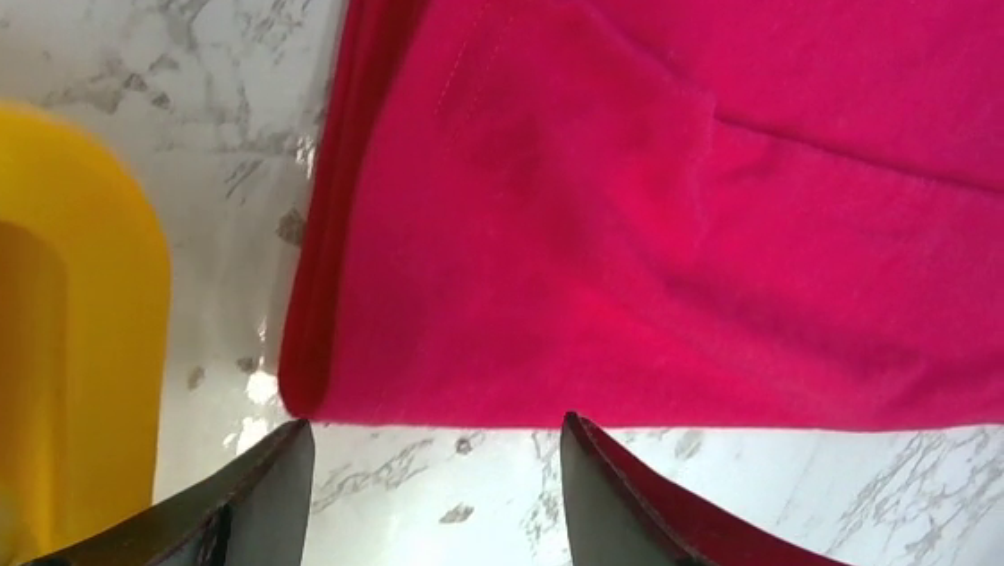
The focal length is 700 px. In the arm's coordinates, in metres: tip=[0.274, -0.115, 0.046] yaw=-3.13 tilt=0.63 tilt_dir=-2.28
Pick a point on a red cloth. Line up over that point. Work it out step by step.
Red cloth: pixel (659, 169)
Spot straight below the gripper: (375, 373)
Error right in the image ≈ 0.085 m
Error up in the image ≈ 0.044 m
Image right, in the arm's axes = (cos(yaw), sin(yaw)) = (cos(-3.13), sin(-3.13)) = (-1.000, -0.012)
Image up, in the arm's axes = (-sin(yaw), cos(yaw)) = (0.012, -1.000)
Move = error right * image right + error up * image up = 0.085 * (-1.000, -0.012) + 0.044 * (0.012, -1.000) = (-0.084, -0.045) m
Goal = tip + move = (0.274, -0.115) + (-0.084, -0.045) = (0.190, -0.160) m
Length of the move = sqrt((-0.084)^2 + (-0.045)^2) = 0.095 m
Lined up already (within 0.02 m)? 0.095 >= 0.02, so no
